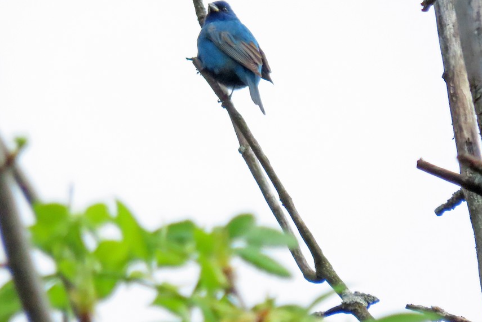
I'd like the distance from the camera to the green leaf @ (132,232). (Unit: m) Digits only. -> 0.786
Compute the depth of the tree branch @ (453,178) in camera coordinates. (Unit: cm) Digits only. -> 106.1
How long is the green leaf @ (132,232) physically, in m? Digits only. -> 0.044
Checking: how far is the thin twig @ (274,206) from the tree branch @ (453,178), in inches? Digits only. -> 9.6
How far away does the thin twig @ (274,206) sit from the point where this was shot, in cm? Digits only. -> 124.7
